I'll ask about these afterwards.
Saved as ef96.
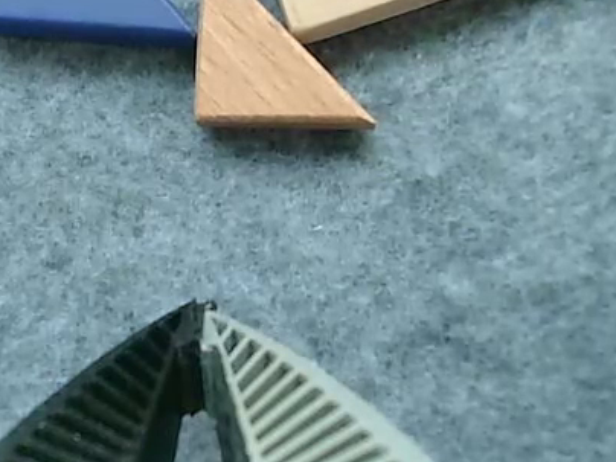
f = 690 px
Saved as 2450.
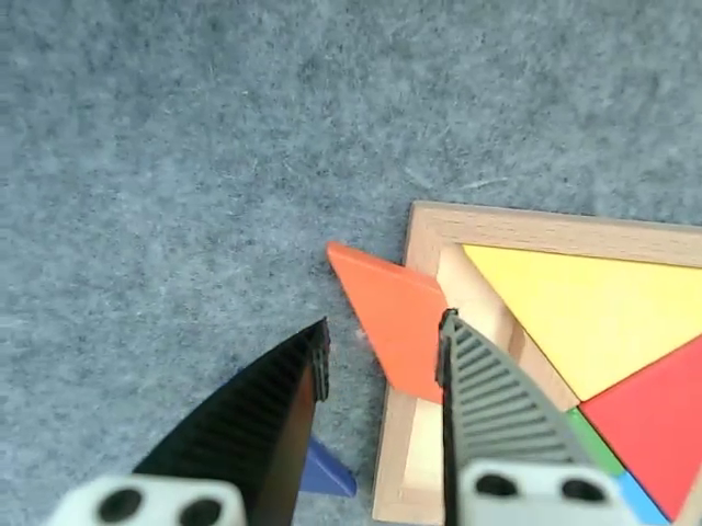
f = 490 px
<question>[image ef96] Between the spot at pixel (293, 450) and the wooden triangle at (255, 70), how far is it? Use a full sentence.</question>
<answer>The Euclidean distance from the wooden triangle at (255, 70) to the spot at pixel (293, 450) measures 7.1cm.</answer>
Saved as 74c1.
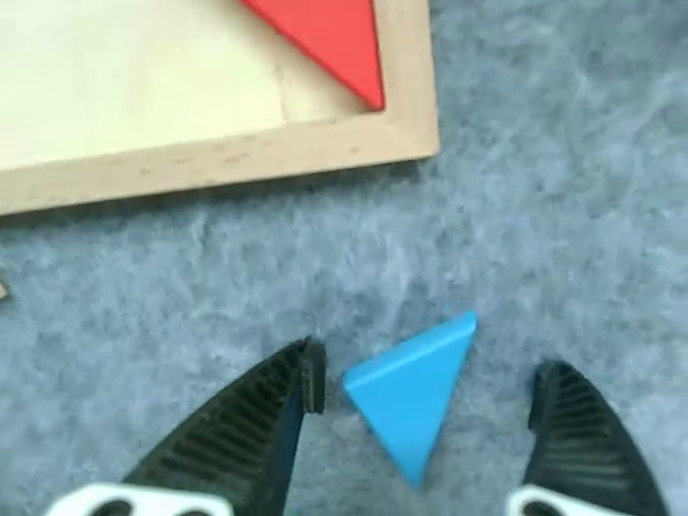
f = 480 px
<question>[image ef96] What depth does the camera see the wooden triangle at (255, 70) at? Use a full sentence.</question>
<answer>From the lens, the wooden triangle at (255, 70) is about 12.9cm away.</answer>
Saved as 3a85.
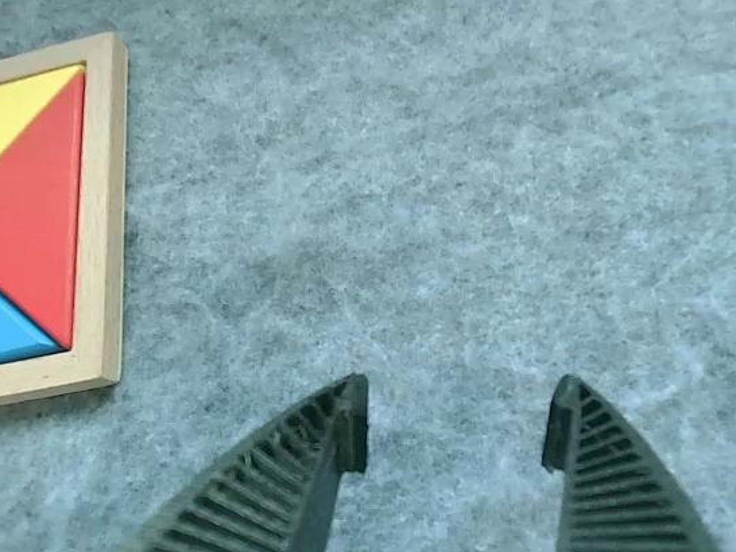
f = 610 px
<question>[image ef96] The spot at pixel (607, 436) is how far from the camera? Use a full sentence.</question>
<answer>The image puts the spot at pixel (607, 436) at a depth of 13.1cm.</answer>
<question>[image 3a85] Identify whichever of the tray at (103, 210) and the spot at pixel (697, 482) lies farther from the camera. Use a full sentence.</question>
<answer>Of the two, the tray at (103, 210) and the spot at pixel (697, 482), the farther is the tray at (103, 210).</answer>
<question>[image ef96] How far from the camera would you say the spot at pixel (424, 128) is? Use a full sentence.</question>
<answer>The distance between the lens and the spot at pixel (424, 128) is 13.7cm.</answer>
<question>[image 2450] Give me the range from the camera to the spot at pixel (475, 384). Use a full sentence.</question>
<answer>Seen from the camera, the spot at pixel (475, 384) lies at a depth of 9.9cm.</answer>
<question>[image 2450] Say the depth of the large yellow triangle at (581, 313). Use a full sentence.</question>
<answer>Looking through the camera, the large yellow triangle at (581, 313) is about 14.9cm away.</answer>
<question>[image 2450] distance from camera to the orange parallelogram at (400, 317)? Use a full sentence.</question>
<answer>The camera depth at the orange parallelogram at (400, 317) is 15.1cm.</answer>
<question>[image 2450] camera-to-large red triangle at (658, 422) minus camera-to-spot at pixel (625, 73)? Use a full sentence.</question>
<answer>Taking the spot at pixel (625, 73) as the reference, the large red triangle at (658, 422) is farther away by 3.1cm.</answer>
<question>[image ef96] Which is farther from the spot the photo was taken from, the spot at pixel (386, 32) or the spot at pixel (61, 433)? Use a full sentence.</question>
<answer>Between the spot at pixel (386, 32) and the spot at pixel (61, 433), the one lying at greater depth is the spot at pixel (386, 32).</answer>
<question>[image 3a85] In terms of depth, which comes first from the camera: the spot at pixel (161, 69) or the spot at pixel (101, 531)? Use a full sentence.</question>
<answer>Measured from the camera, the closer of the spot at pixel (161, 69) and the spot at pixel (101, 531) is the spot at pixel (101, 531).</answer>
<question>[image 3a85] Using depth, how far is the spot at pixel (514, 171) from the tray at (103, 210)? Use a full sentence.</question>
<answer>As the crow flies, the spot at pixel (514, 171) to the tray at (103, 210) is 12.1cm.</answer>
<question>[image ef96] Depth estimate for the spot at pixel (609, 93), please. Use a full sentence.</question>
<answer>The image puts the spot at pixel (609, 93) at a depth of 13.6cm.</answer>
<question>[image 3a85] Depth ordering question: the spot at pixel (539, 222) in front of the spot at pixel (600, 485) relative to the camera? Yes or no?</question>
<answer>No.</answer>
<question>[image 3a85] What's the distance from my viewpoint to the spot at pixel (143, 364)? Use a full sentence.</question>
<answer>Seen from the camera, the spot at pixel (143, 364) lies at a depth of 17.4cm.</answer>
